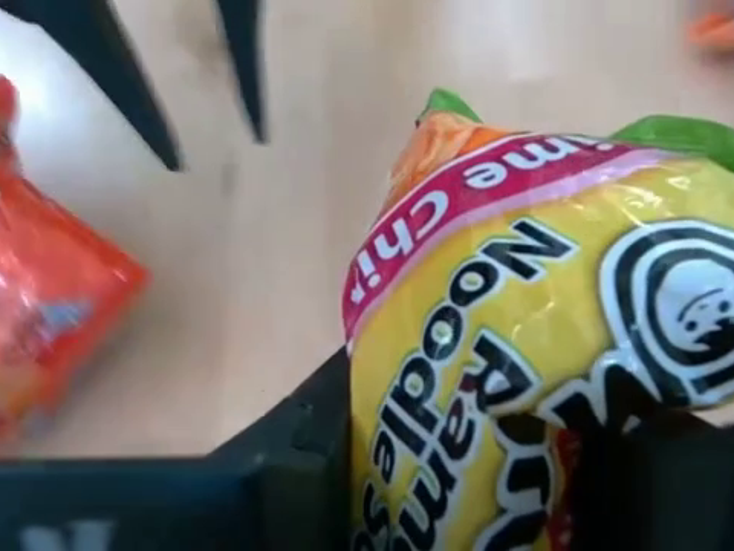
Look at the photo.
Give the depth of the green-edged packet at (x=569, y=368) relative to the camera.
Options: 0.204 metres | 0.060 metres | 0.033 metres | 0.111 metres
0.060 metres
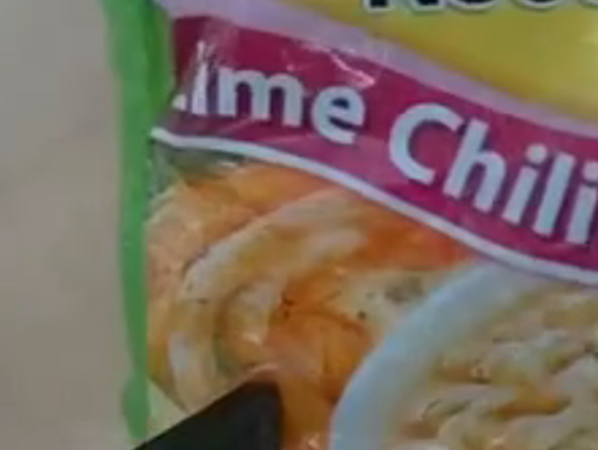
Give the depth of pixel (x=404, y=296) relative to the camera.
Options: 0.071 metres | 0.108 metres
0.108 metres
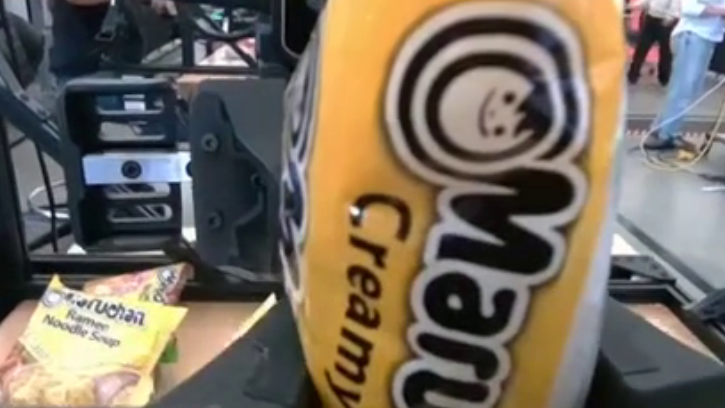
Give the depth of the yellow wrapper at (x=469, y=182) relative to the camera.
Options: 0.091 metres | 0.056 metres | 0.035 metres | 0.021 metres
0.056 metres
